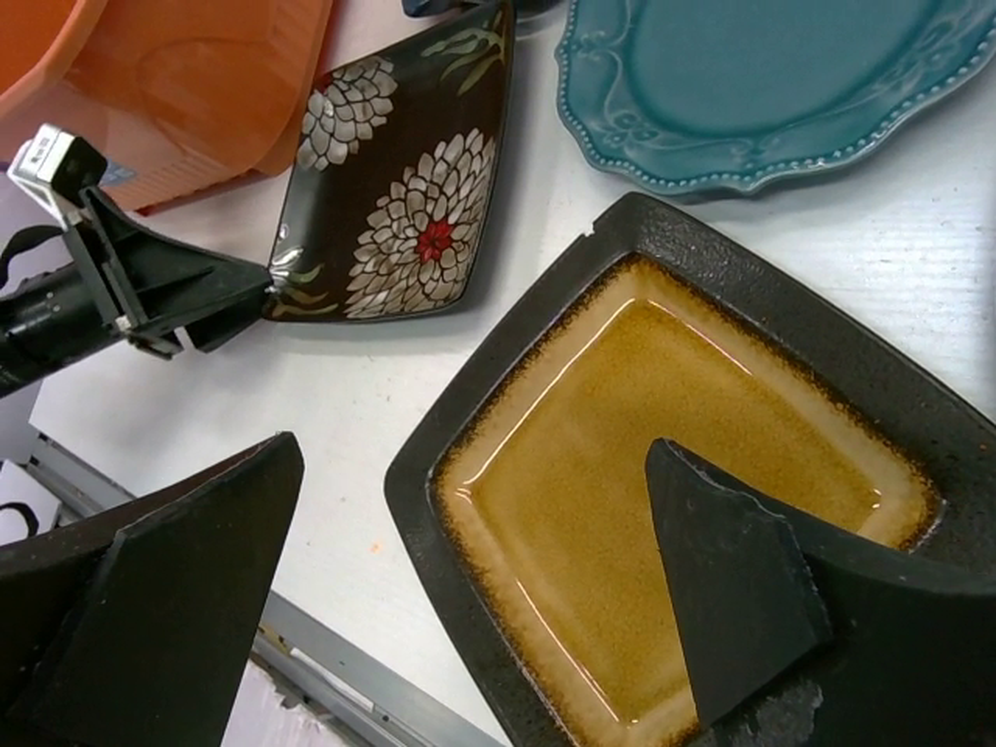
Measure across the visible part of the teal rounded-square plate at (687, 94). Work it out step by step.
Real span: about 16.4 cm
Edge pixels: (557, 97), (942, 97)
Span in the image = 942 - 557 = 385 px
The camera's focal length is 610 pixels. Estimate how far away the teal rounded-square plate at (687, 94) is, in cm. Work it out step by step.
Depth = focal length * real span / span in the image = 610 * 16.4 / 385 = 26.0 cm
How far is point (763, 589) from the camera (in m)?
0.087
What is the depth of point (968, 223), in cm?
21.0
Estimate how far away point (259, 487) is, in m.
0.123
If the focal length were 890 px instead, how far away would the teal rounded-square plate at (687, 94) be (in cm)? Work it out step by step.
Depth = focal length * real span / span in the image = 890 * 16.4 / 385 = 37.9 cm
